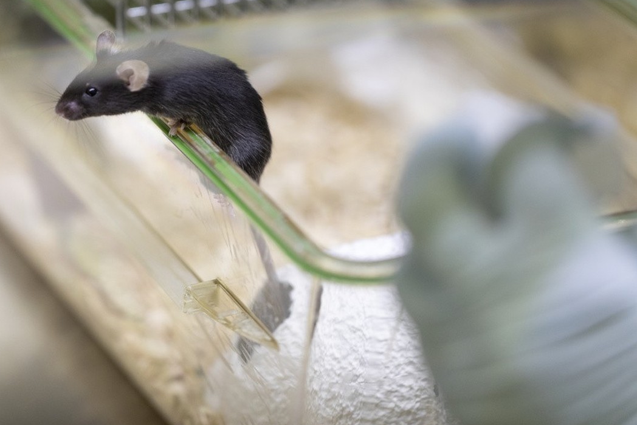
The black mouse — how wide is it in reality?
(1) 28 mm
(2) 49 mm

(1) 28 mm

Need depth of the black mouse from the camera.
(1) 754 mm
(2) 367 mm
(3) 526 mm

(3) 526 mm

